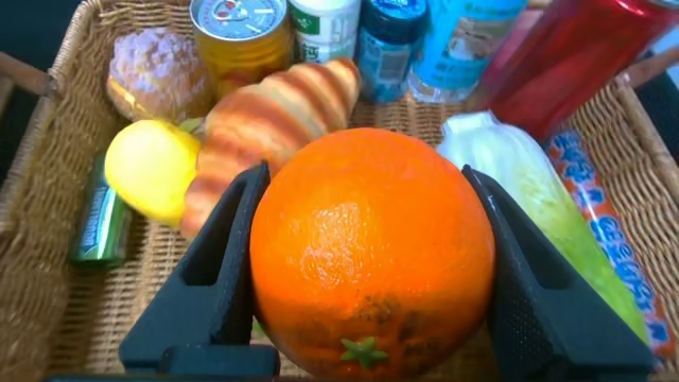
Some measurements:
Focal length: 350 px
Q: Of point [21, 175] and point [128, 244], which one is farther from the camera?
A: point [128, 244]
Q: Can you tell how far point [415, 243] is from the camera in inches?
A: 3.2
Q: Let me know whether point [34, 142] is farther from the camera than 20 inches.
A: no
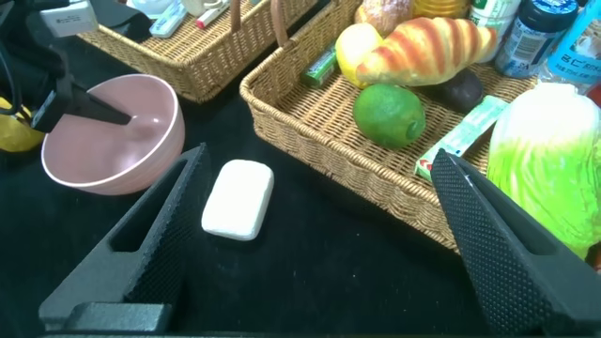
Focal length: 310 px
Q: Of point [233, 160] and point [417, 107], which one is farther from the camera?
A: point [233, 160]
Q: Can you tell how far point [300, 200] is from the camera in inches?
A: 13.2
Q: Let me know whether point [38, 200] is farther from the camera than 7 inches.
A: yes
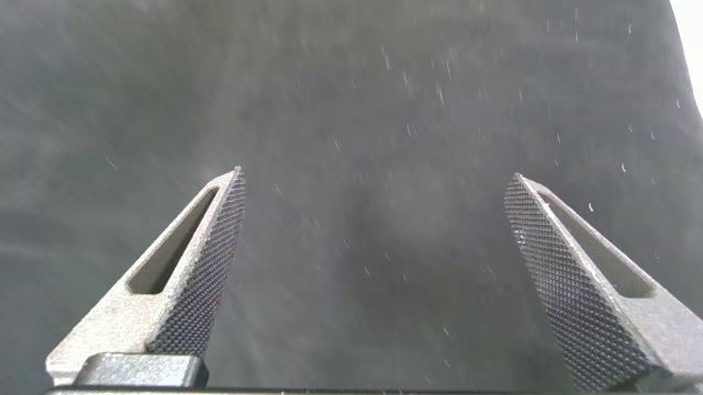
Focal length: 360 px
Q: Of point [580, 61] and point [219, 207], which one is farther from the camera?
A: point [580, 61]
Q: Can you tell how far point [607, 364] is from the camera in inches?
A: 3.2
Q: Let me know whether point [278, 175] is farther from the camera than 19 inches.
A: no
